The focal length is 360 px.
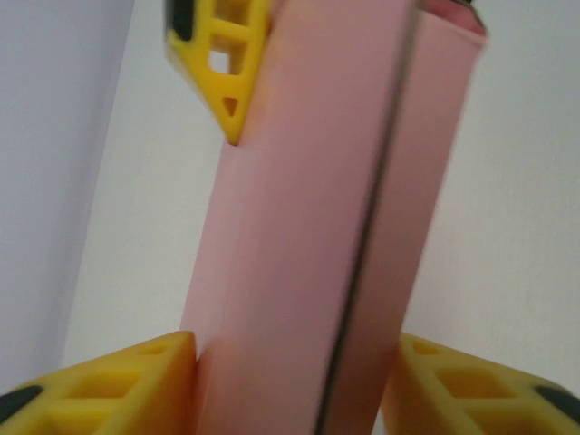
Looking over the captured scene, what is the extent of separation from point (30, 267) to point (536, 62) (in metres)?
0.646

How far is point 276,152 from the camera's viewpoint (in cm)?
7.8

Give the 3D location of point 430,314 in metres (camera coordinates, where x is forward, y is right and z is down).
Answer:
(0.210, 0.085, 0.057)

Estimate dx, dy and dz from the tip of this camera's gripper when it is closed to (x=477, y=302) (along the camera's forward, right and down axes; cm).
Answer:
(10.3, 10.4, 1.3)

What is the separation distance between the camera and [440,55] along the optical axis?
0.064m

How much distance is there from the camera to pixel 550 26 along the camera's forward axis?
0.203m

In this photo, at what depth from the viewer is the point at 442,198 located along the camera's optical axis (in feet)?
0.721

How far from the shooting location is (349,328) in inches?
2.61

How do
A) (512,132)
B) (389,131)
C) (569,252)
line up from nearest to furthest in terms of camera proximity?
(389,131) → (569,252) → (512,132)

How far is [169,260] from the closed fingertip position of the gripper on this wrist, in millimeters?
323

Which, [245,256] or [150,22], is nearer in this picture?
[245,256]

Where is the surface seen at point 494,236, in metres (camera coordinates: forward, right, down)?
(0.197, 0.116, 0.010)

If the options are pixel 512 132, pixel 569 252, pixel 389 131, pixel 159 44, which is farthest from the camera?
pixel 159 44

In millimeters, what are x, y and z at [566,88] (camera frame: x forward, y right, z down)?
(191, 152, -70)

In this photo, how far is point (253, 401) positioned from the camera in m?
0.069

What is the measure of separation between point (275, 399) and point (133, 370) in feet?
0.095

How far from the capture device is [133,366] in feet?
0.232

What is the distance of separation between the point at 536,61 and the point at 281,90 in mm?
199

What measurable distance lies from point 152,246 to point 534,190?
0.373 meters

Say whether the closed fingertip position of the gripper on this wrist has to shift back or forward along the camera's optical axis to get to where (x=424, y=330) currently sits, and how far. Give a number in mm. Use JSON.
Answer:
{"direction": "forward", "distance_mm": 117}

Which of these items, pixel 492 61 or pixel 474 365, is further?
pixel 492 61

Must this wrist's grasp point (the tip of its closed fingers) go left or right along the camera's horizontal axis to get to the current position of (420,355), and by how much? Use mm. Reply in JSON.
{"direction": "right", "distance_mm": 27}

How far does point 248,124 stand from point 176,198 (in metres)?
0.328

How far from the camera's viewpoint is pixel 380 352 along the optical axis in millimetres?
69

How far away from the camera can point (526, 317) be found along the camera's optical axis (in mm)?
181

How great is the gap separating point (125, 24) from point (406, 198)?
0.746m

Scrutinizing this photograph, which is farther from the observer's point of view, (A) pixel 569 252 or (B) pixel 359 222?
(A) pixel 569 252
